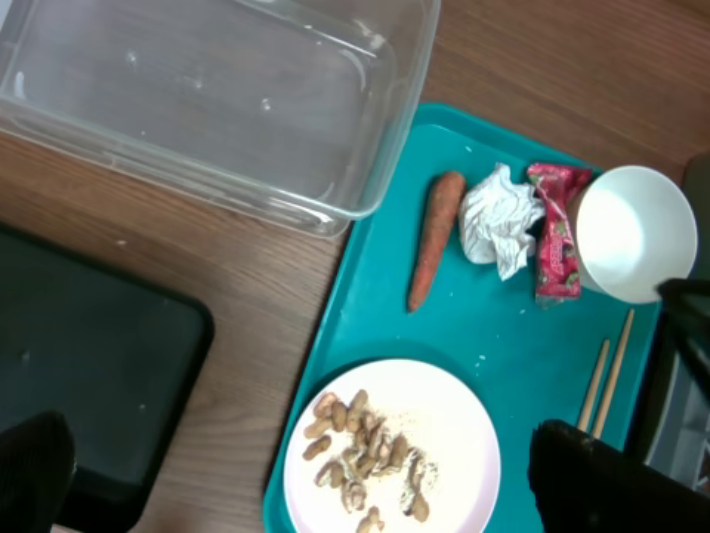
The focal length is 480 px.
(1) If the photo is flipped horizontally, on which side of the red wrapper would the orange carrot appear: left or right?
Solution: Right.
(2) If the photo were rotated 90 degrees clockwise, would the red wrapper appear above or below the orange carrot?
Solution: Below.
